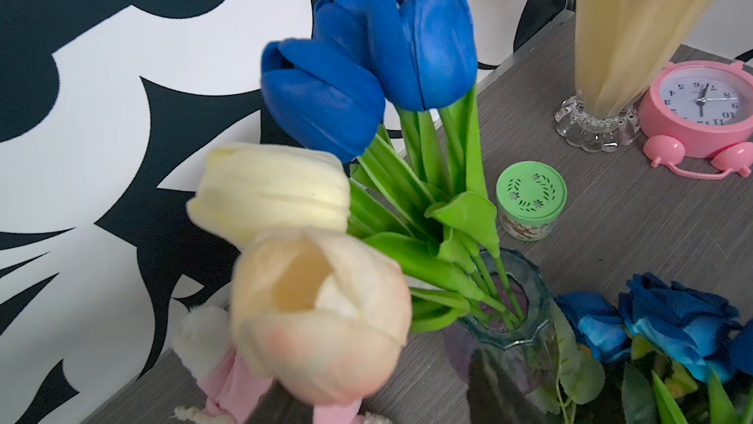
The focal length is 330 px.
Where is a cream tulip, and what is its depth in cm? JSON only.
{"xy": [266, 186], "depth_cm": 8.7}
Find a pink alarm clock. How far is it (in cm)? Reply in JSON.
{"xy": [706, 104], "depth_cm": 37.4}
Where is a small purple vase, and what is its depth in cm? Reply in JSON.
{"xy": [531, 290], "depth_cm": 20.7}
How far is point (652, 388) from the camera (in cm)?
23.1
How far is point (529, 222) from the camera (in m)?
0.33
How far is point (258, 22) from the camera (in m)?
0.29
